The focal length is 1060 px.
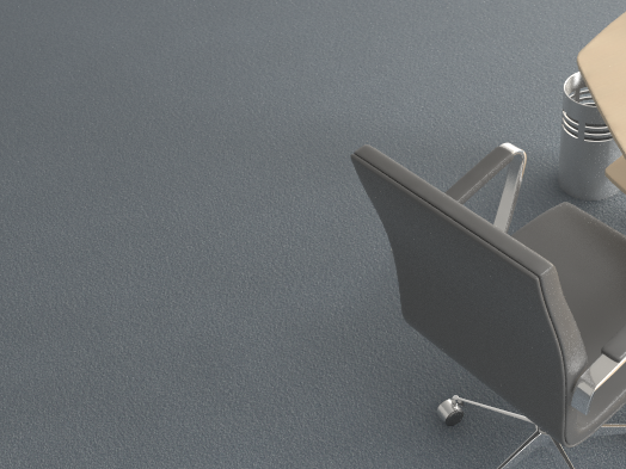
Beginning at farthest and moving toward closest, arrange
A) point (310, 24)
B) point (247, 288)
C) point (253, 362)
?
point (310, 24) → point (247, 288) → point (253, 362)

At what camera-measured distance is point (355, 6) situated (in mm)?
4515

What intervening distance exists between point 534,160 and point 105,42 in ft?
6.42

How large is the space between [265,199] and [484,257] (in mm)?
1832

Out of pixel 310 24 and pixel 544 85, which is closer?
pixel 544 85

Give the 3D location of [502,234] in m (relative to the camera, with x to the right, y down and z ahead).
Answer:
(0.33, 0.00, 1.83)

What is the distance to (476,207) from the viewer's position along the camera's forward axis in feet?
11.4

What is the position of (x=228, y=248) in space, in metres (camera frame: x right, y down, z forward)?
(-0.27, 0.05, 3.45)

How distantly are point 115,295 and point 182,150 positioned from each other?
745 millimetres

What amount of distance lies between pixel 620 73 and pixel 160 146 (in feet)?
5.99

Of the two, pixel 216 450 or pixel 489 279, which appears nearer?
pixel 489 279

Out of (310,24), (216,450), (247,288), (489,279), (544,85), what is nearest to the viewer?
(489,279)

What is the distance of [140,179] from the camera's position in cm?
378

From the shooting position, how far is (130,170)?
3828mm

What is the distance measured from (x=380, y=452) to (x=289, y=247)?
0.87 meters

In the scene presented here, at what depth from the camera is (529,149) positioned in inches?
144

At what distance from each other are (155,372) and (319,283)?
0.58 m

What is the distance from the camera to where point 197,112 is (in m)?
4.05

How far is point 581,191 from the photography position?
3.42m

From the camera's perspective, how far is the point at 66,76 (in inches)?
171

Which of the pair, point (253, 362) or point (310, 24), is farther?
point (310, 24)

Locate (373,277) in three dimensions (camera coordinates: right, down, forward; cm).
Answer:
(19, 13, 328)

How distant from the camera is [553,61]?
4.04 meters
